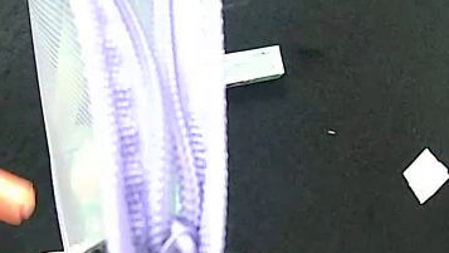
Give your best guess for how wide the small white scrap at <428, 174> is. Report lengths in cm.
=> roughly 2.2 cm
